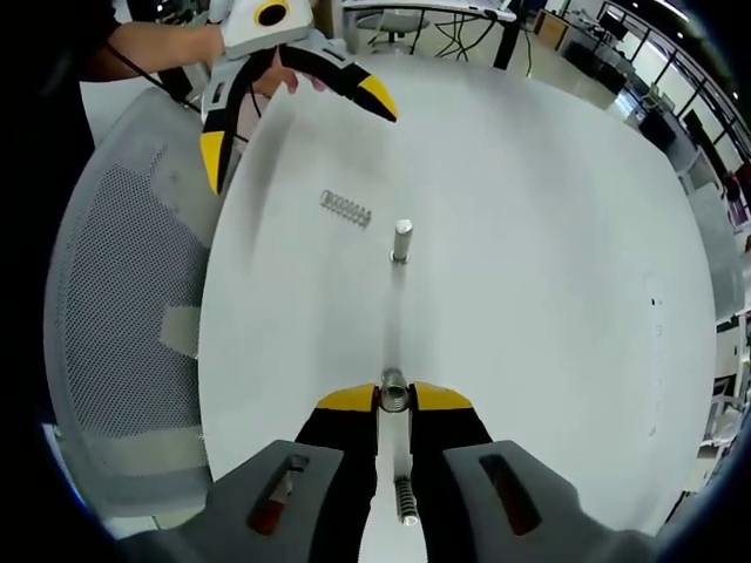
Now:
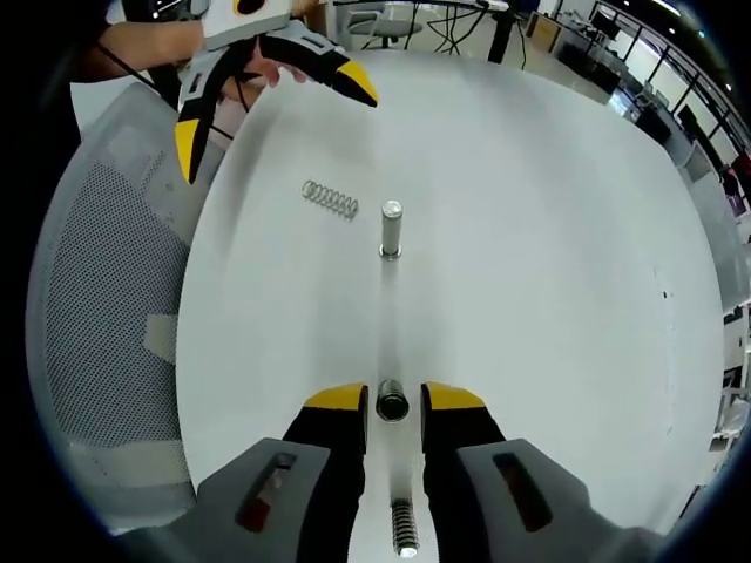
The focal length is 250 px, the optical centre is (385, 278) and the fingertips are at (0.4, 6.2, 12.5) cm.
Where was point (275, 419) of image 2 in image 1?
[287, 408]
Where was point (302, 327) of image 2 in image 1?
[316, 327]
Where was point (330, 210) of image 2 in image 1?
[345, 218]
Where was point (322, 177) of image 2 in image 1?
[337, 187]
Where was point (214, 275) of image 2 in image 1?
[235, 276]
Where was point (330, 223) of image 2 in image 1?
[344, 230]
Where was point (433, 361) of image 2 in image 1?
[433, 360]
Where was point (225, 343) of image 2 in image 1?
[246, 340]
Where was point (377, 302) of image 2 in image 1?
[385, 303]
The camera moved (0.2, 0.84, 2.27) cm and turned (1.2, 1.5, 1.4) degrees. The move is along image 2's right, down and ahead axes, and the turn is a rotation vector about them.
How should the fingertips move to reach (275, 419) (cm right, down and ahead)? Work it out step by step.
In image 1: (287, 408)
Lens distortion: too large to triangulate
Estimated depth ≈ 14.7 cm
Right of the camera ≈ -8.0 cm
Down from the camera ≈ 10.3 cm
Offset = (right, down, depth) − fingertips = (-8.0, 10.3, 14.7) − (0.4, 6.2, 12.5) = (-8.4, 4.1, 2.2) cm
If I closed now, would that point be between the fingertips? no
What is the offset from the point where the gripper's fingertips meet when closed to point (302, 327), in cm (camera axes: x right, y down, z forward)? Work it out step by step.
In image 1: (316, 327)
Lens distortion: too large to triangulate
Estimated depth ≈ 16.9 cm
Right of the camera ≈ -6.0 cm
Down from the camera ≈ 3.6 cm
Offset = (right, down, depth) − fingertips = (-6.0, 3.6, 16.9) − (0.4, 6.2, 12.5) = (-6.4, -2.6, 4.4) cm
If I closed now, would that point be between the fingertips? no
